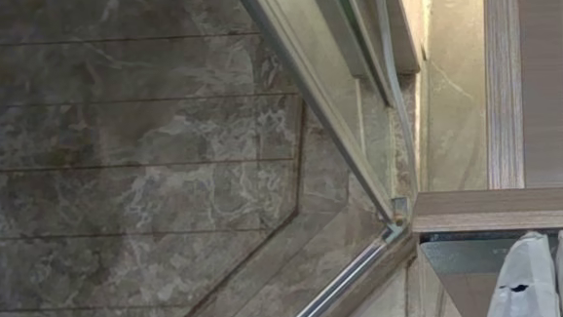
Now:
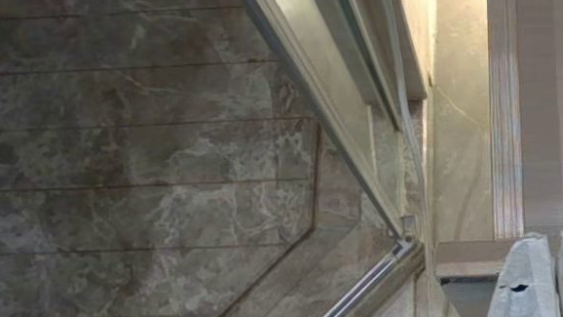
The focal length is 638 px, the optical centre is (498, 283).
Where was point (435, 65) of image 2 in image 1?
[430, 38]
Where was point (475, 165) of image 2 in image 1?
[473, 144]
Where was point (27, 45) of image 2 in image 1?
out of view
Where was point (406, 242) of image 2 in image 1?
[397, 226]
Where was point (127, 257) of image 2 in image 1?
[95, 242]
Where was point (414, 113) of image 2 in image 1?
[406, 87]
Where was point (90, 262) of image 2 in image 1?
[55, 249]
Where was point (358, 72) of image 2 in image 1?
[343, 35]
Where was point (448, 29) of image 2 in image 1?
[443, 0]
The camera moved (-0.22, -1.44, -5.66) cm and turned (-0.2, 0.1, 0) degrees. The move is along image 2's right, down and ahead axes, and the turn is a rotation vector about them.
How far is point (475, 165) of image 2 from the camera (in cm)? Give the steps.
Same point in image 1: (473, 144)
Lens distortion: small
With the camera's turn undone = (473, 144) rotated by (0.2, -0.1, 0) degrees = (472, 142)
Disparity in y = 142 − 165 = -23 px
Pixels from centre = 142 − 283 = -141 px
Depth = (focal length × move down − pixels from centre × move ahead) / disparity = (638 × (-1.44) − (-141) × (-5.66)) / (-23) = (-918.72 − 798.06) / (-23) = -1716.78 / (-23) = 74.6 cm
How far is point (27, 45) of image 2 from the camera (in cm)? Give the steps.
Same point in image 1: out of view, so can't triangulate
Depth by eye ≈ 79.6 cm
